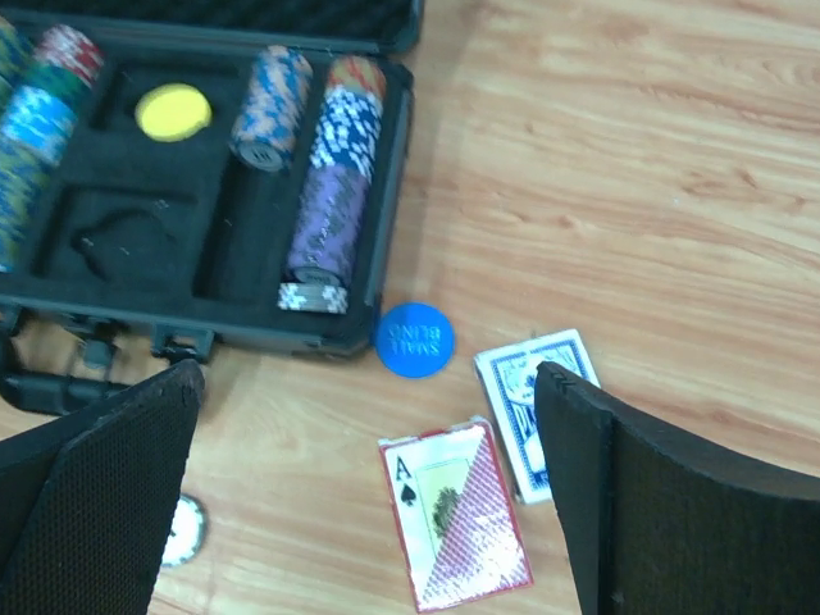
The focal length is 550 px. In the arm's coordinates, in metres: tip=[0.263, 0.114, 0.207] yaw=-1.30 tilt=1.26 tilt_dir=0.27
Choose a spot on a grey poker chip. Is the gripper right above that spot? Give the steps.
Grey poker chip: at (303, 297)
Where the gripper would land: (386, 458)
Error right in the image ≈ -0.045 m
Error up in the image ≈ 0.080 m
Image right, in the arm's axes = (cos(yaw), sin(yaw)) = (cos(-1.30), sin(-1.30)) = (0.267, -0.964)
Image up, in the arm's axes = (-sin(yaw), cos(yaw)) = (0.964, 0.267)
Move = error right × image right + error up × image up = -0.045 × (0.267, -0.964) + 0.080 × (0.964, 0.267) = (0.065, 0.065) m
Goal = tip + move = (0.263, 0.114) + (0.065, 0.065) = (0.328, 0.179) m
Distance to move = √(0.065² + 0.065²) = 0.092 m
Lined up (within 0.02 m)? 0.092 ≥ 0.02, so no
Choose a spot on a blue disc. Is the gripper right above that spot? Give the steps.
Blue disc: at (417, 338)
Where the gripper would land: (386, 458)
Error right in the image ≈ 0.019 m
Error up in the image ≈ 0.077 m
Image right, in the arm's axes = (cos(yaw), sin(yaw)) = (cos(-1.30), sin(-1.30)) = (0.267, -0.964)
Image up, in the arm's axes = (-sin(yaw), cos(yaw)) = (0.964, 0.267)
Move = error right × image right + error up × image up = 0.019 × (0.267, -0.964) + 0.077 × (0.964, 0.267) = (0.079, 0.002) m
Goal = tip + move = (0.263, 0.114) + (0.079, 0.002) = (0.342, 0.116) m
Distance to move = √(0.079² + 0.002²) = 0.079 m
Lined up (within 0.02 m)? 0.079 ≥ 0.02, so no
